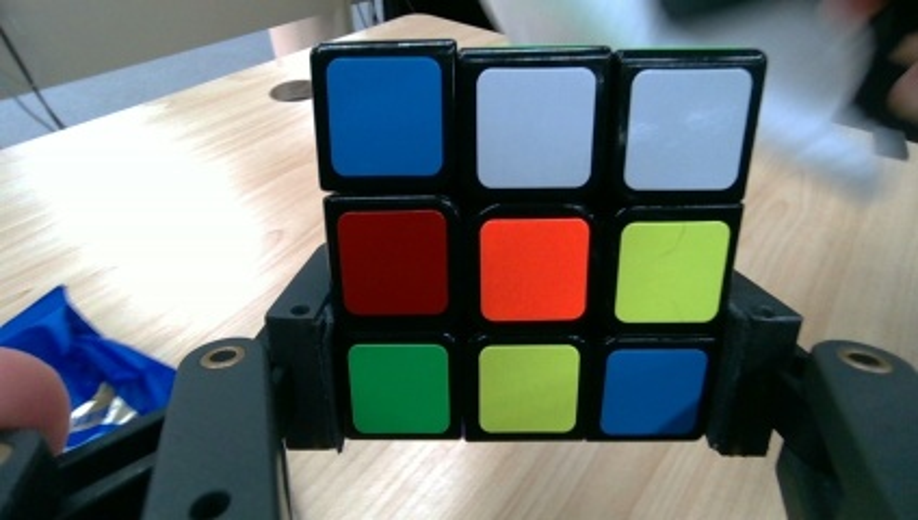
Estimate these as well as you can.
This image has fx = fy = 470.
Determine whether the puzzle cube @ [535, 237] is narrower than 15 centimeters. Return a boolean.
True
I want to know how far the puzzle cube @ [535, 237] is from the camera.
About 7.1 centimeters
